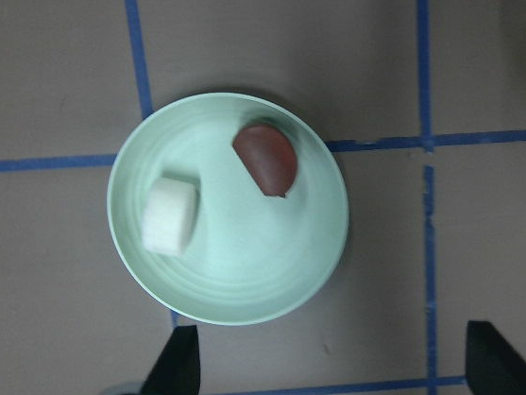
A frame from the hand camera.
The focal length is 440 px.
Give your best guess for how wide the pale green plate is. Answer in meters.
0.198
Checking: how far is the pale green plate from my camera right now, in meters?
0.397
